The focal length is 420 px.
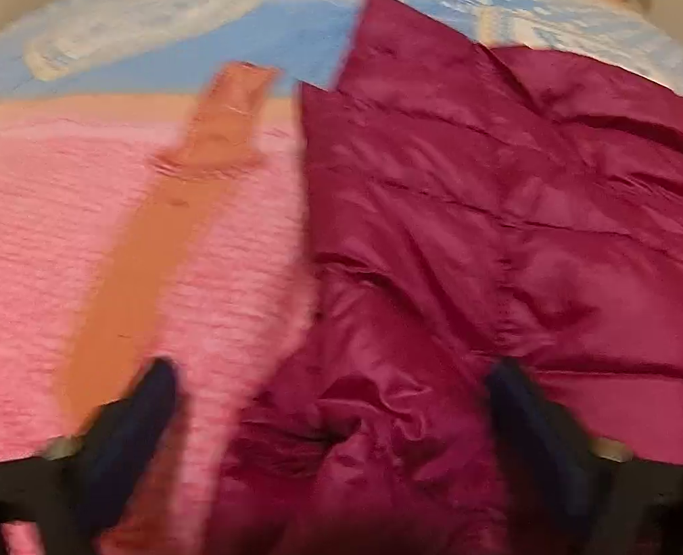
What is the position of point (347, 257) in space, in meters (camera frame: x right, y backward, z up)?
(0.002, -0.129, 0.006)

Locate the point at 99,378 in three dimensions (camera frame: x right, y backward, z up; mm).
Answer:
(-81, -121, -36)

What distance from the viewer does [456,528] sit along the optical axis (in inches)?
3.39

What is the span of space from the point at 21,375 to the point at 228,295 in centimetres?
8.7

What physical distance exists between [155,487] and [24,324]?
0.088 metres

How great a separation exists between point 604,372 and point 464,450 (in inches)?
2.17

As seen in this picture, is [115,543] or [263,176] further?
[263,176]

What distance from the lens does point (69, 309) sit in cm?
13.7

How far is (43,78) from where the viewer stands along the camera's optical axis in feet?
0.929

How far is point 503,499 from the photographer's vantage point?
8.8cm

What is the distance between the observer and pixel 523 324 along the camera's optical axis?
0.125 m

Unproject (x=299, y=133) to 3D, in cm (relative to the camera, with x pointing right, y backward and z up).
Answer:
(-2.3, -21.8, 7.9)

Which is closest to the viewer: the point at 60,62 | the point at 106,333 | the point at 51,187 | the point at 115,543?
the point at 115,543

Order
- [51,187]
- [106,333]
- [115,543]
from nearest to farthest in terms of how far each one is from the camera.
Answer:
[115,543] < [106,333] < [51,187]

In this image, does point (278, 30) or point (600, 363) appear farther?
point (278, 30)

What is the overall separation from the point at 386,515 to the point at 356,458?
1.6 cm

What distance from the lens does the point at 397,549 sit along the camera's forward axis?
83 millimetres

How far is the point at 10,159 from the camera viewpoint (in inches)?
7.77

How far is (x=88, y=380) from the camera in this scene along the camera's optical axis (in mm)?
120

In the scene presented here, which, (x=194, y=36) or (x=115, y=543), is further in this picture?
(x=194, y=36)

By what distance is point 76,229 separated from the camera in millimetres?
164

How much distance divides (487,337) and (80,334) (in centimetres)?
14.1

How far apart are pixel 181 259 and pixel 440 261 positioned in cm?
9.8
